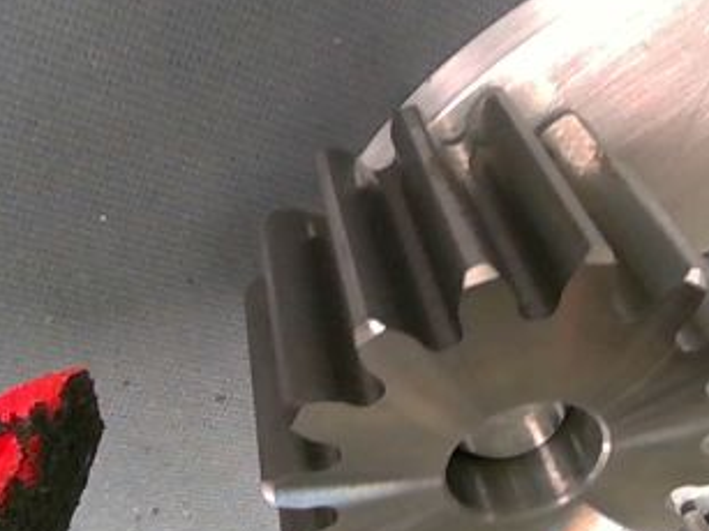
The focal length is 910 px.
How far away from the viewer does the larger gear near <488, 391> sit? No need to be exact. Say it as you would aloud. Eight centimetres.
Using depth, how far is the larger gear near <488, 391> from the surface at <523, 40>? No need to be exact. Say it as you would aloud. Four centimetres.
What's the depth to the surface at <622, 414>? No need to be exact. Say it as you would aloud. Eight centimetres.
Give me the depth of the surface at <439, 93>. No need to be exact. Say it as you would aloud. Ten centimetres.
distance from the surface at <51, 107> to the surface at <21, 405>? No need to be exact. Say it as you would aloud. Three centimetres.
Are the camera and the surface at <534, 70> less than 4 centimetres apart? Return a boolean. False
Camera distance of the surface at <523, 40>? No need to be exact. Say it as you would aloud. Nine centimetres.
